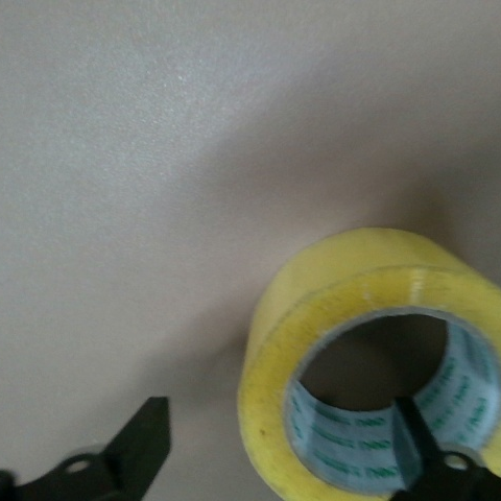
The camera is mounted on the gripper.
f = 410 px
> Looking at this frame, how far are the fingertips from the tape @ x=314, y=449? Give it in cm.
That's about 2.0 cm.
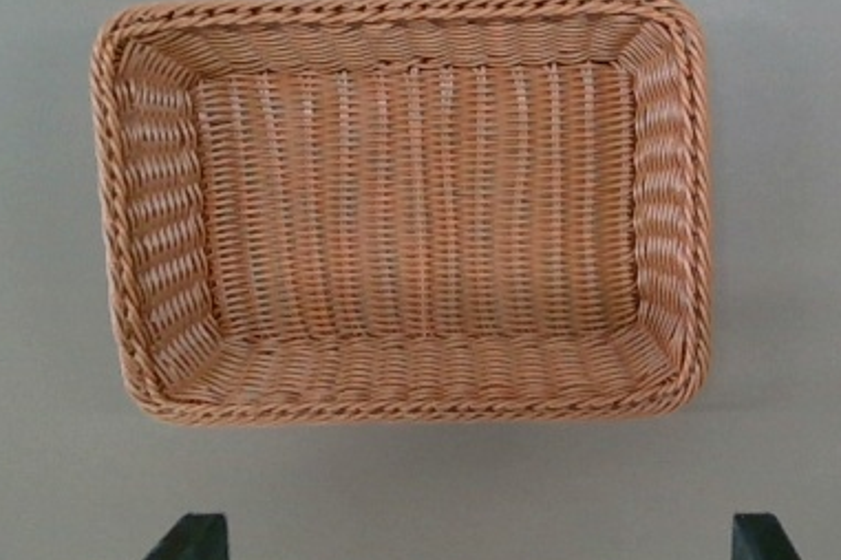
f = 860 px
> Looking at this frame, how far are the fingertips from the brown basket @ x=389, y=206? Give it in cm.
That's about 39.7 cm.
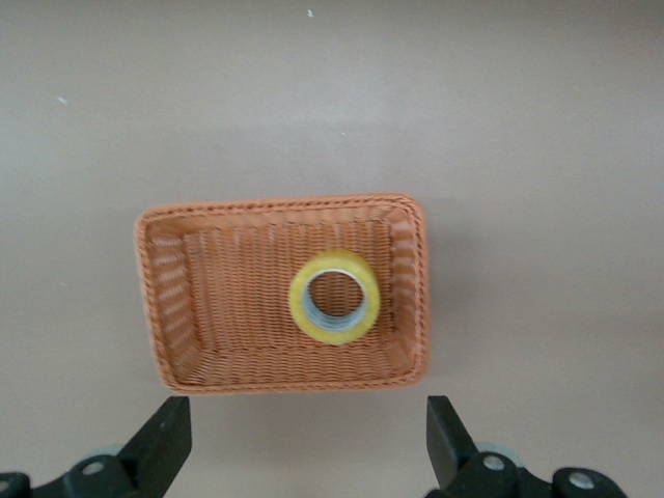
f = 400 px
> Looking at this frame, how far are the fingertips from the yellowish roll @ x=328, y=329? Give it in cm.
That's about 34.1 cm.
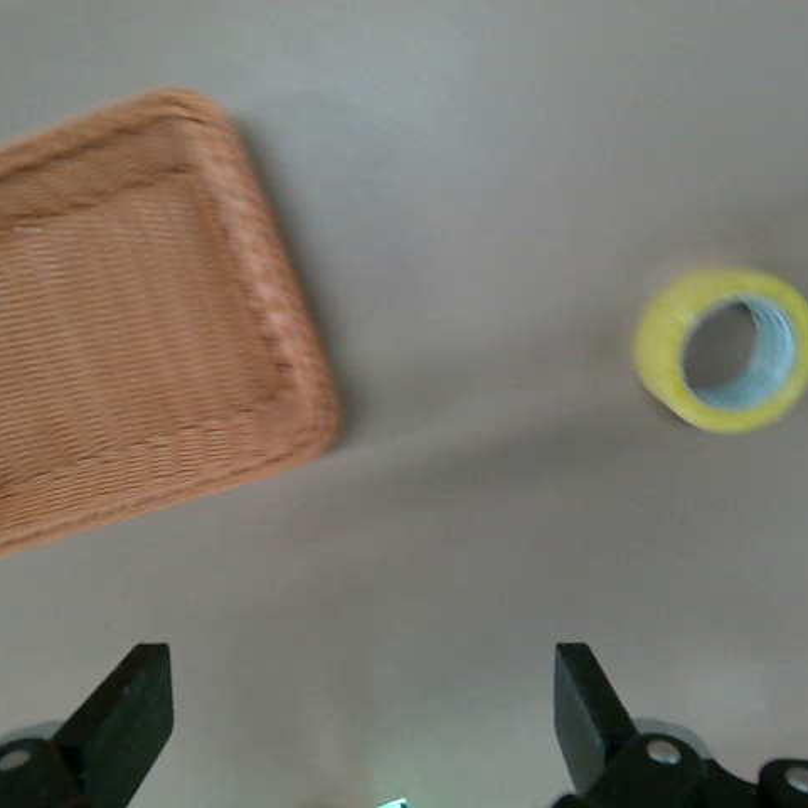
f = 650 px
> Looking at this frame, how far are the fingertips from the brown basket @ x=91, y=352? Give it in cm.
That's about 40.1 cm.
